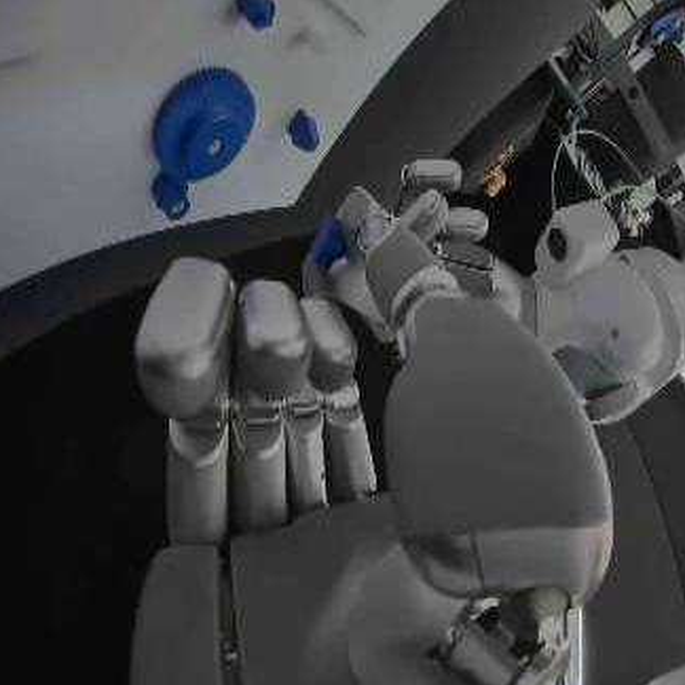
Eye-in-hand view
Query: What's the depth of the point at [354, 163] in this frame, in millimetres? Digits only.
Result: 329
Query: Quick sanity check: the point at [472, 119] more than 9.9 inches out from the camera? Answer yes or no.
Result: yes
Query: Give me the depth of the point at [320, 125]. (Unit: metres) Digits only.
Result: 0.218
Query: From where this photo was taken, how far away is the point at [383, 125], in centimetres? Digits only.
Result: 29.0
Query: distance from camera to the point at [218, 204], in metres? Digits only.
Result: 0.213
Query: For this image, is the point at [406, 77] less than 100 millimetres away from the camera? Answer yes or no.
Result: no
